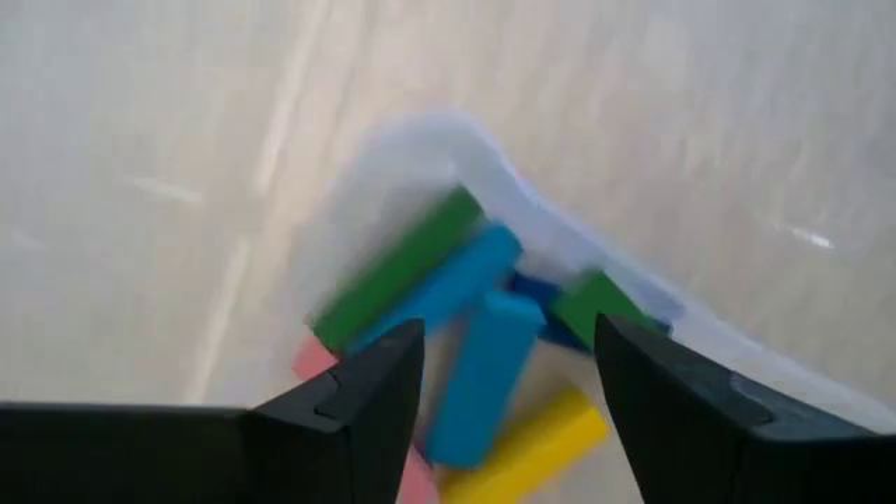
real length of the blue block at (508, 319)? The physical length of the blue block at (508, 319) comes to roughly 70 millimetres.
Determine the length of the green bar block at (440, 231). The span of the green bar block at (440, 231) along its longest direction is 72 millimetres.
